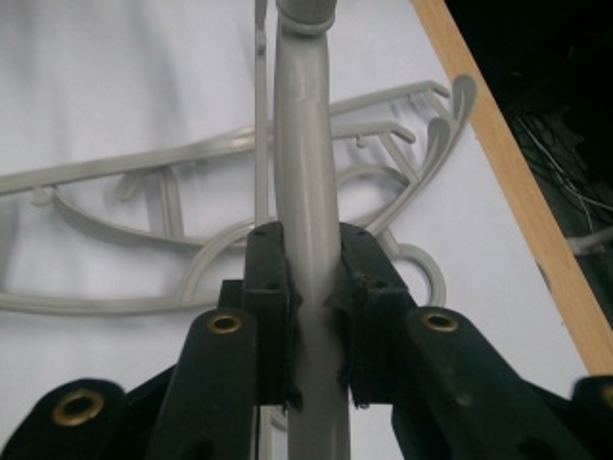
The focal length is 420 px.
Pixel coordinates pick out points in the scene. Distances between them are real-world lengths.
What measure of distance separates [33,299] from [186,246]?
87 millimetres

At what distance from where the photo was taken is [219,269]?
267mm

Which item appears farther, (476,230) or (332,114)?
(476,230)

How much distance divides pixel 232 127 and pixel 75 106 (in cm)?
11.1

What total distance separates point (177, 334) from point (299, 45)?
0.184 m

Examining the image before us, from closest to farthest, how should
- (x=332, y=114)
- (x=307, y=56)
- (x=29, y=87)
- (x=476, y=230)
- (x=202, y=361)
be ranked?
(x=202, y=361)
(x=307, y=56)
(x=29, y=87)
(x=332, y=114)
(x=476, y=230)

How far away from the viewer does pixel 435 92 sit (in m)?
0.442

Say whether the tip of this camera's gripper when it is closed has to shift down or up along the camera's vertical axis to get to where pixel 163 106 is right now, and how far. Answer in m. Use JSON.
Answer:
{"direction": "up", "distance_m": 0.098}

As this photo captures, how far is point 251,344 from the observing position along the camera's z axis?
0.066 m

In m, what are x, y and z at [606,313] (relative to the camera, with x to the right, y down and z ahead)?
(1.078, 0.302, 1.600)

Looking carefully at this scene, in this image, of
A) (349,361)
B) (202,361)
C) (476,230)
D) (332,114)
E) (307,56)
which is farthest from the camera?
(476,230)

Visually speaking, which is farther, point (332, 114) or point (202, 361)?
point (332, 114)

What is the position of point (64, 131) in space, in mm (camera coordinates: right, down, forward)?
(-158, -64, 257)

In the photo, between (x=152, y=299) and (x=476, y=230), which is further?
(x=476, y=230)

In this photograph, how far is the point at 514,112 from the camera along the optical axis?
1.685 meters

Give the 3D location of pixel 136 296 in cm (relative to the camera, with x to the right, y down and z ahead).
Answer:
(-10.0, 3.9, 23.6)

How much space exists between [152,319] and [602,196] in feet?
6.990

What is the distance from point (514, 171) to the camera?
1.646ft

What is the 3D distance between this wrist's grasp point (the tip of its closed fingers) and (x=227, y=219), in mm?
180

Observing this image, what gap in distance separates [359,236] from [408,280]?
23.9 cm

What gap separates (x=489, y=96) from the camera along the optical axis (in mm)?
545

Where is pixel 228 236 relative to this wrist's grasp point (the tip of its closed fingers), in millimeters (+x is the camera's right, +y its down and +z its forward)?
(-48, -2, 147)

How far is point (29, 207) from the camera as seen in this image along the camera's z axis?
22.8 cm

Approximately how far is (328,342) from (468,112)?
40.3 centimetres

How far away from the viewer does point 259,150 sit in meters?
0.310

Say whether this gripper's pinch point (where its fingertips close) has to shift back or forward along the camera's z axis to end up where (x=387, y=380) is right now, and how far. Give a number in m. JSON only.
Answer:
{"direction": "back", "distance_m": 0.032}

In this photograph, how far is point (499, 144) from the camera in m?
0.510
